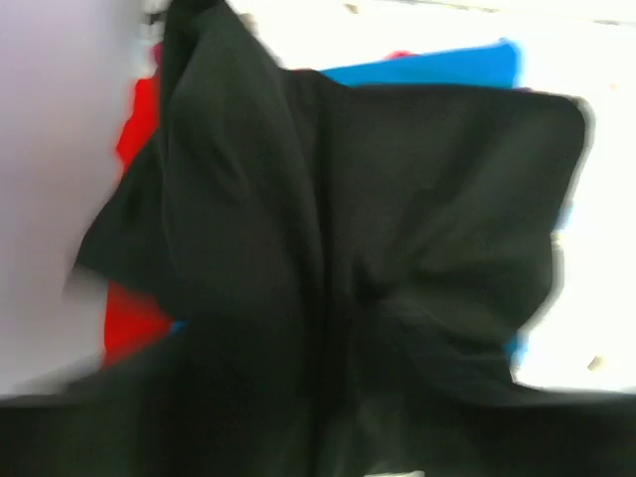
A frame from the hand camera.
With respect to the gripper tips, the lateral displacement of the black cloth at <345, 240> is 1.7 cm to the right.
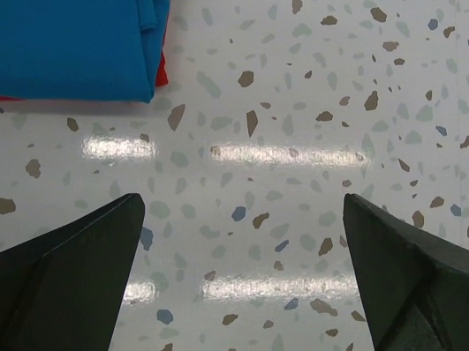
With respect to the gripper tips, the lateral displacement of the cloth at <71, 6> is 13.1 cm to the left.
